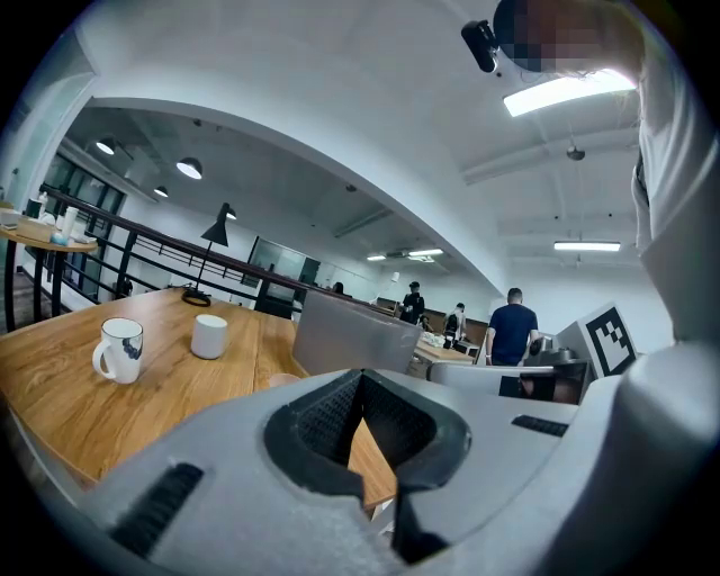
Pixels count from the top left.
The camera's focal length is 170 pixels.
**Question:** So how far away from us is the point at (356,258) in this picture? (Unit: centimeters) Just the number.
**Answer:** 672

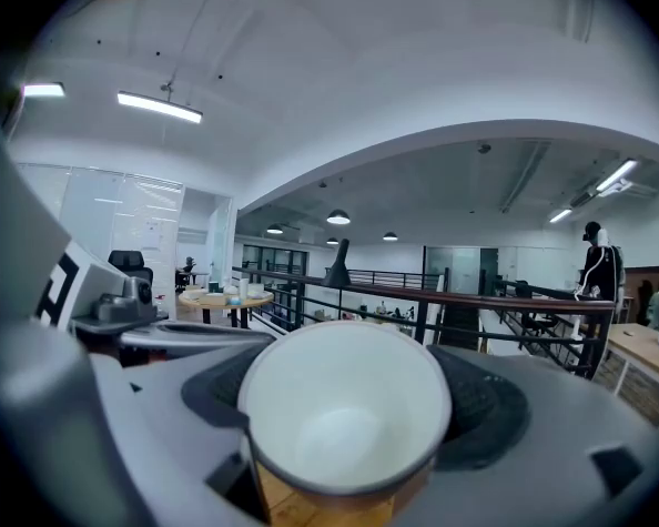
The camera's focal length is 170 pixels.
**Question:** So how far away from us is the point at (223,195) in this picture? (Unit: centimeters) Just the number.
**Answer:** 290

